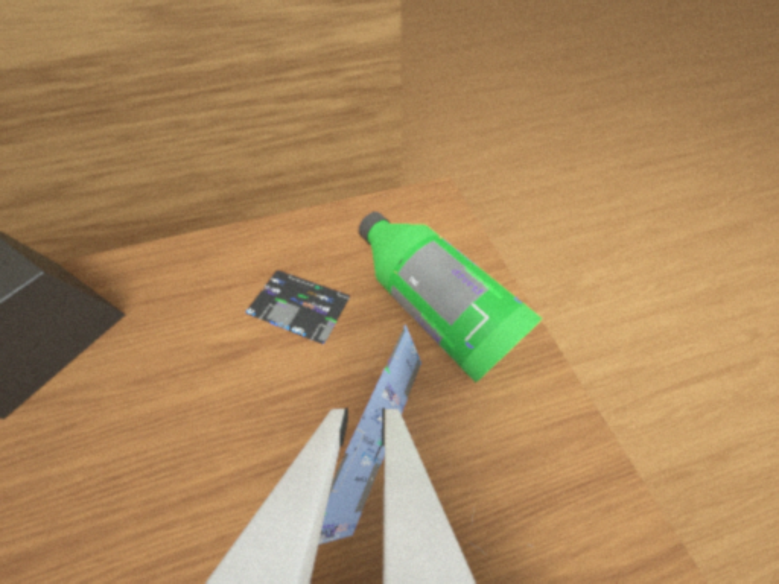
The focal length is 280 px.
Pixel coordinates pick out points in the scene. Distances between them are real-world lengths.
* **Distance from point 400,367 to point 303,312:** 0.12 metres
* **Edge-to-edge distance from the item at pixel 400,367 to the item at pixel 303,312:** 0.07 metres
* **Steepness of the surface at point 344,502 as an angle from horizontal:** 76°
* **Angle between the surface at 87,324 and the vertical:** 0°
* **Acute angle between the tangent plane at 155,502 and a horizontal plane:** 0°
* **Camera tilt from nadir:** 31°
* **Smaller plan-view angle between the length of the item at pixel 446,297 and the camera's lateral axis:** 51°
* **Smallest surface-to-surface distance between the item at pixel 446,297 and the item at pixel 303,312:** 0.03 metres
